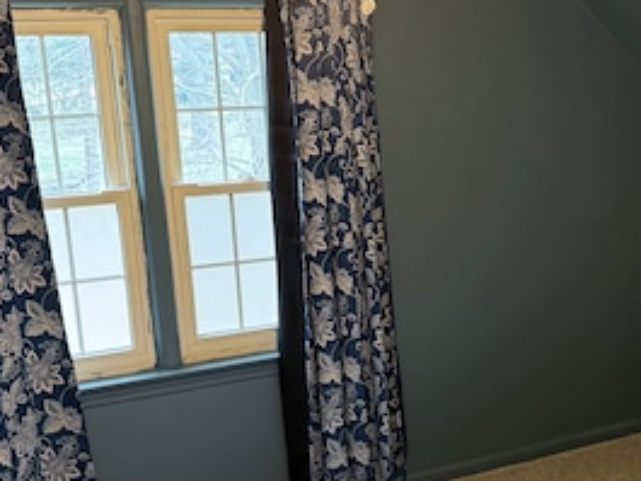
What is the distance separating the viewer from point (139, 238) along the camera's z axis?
375cm

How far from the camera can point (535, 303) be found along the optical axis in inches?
168

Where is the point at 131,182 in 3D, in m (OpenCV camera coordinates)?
(-0.60, -0.18, 3.71)

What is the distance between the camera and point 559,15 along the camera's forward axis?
412 cm

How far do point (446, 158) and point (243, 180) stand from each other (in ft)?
2.46

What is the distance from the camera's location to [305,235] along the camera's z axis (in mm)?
3684

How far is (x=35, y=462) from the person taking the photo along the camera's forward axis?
350 cm

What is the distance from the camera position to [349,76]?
3722 millimetres

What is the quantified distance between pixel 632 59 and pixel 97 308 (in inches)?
88.5

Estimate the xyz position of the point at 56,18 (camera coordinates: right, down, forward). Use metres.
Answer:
(-0.79, -0.67, 3.56)

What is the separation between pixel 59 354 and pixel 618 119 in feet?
7.55

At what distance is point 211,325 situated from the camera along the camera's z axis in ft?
12.8

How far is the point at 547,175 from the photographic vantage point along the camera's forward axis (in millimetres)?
4198

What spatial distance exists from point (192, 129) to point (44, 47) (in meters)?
0.51

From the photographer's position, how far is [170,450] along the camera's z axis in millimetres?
3766

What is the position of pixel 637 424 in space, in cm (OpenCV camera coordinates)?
(137, 79, 453)

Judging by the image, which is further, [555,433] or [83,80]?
[555,433]

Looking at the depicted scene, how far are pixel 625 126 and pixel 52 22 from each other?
2171 mm

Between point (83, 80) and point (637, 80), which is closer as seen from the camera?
point (83, 80)

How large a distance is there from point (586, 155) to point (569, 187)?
0.14 meters
